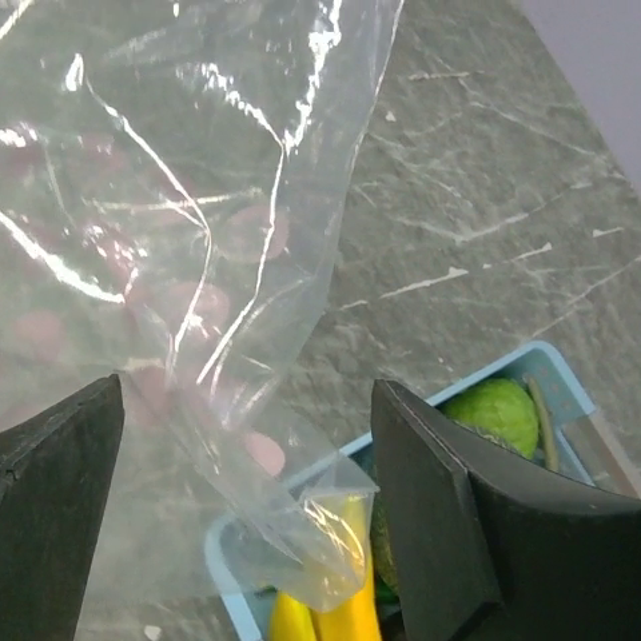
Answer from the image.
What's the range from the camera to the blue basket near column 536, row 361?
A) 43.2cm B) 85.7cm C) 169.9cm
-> A)
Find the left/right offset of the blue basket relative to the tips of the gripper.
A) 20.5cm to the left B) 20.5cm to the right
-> B)
